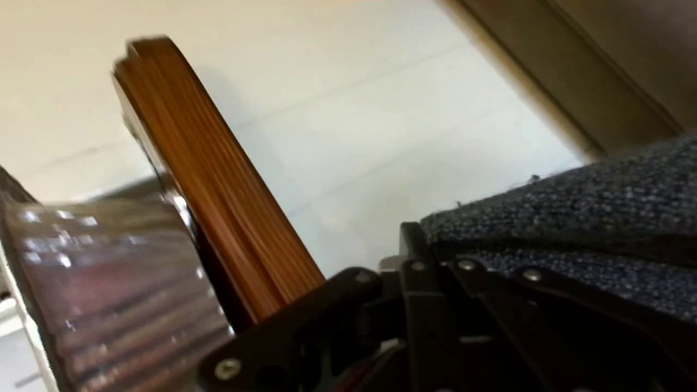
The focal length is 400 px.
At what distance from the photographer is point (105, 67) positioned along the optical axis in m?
0.321

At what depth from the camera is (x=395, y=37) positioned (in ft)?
1.388

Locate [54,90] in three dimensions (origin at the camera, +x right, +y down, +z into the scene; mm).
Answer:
(-223, -81, 302)

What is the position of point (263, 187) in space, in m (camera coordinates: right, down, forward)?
(-0.047, -0.006, 0.214)

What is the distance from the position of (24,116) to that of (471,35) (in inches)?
16.81

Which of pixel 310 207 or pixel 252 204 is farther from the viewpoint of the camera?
pixel 310 207

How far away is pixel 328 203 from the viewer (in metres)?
0.315

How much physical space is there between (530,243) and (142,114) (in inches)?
8.19

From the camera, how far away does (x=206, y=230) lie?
0.204 meters

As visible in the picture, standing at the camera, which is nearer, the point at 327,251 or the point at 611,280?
the point at 611,280

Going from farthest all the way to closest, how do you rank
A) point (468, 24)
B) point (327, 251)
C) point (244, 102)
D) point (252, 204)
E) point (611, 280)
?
point (468, 24), point (244, 102), point (327, 251), point (252, 204), point (611, 280)

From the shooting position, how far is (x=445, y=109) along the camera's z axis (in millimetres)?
392

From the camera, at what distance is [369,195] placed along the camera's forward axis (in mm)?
328

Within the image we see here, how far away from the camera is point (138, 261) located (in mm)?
172

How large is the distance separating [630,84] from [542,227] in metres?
0.284

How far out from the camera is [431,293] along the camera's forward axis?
104 millimetres

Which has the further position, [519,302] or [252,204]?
[252,204]

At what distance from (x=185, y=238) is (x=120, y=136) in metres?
0.159

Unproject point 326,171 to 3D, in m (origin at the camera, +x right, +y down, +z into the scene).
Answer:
(-0.020, -0.022, 0.328)

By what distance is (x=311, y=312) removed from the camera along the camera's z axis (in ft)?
0.334

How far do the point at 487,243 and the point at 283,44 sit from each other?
301 millimetres

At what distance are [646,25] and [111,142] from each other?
0.416 m

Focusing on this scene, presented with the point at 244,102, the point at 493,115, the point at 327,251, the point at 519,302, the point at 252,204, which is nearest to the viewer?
the point at 519,302
